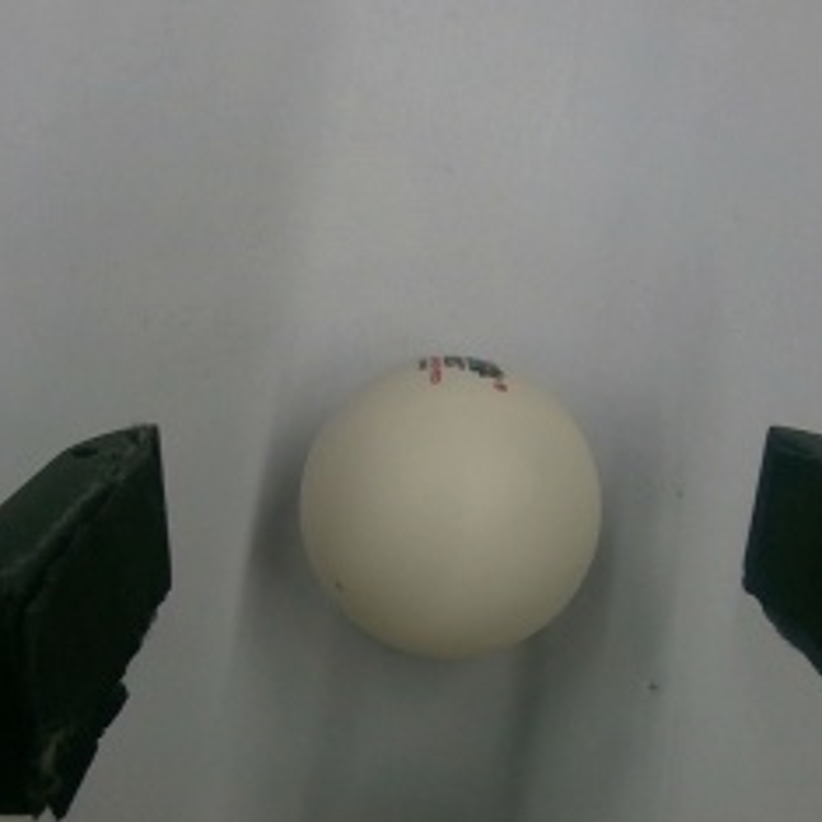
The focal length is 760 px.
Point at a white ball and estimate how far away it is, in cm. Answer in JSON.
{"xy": [452, 533], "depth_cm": 9.0}
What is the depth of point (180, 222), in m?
0.134
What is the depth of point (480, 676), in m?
0.125
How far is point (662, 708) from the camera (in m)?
0.123
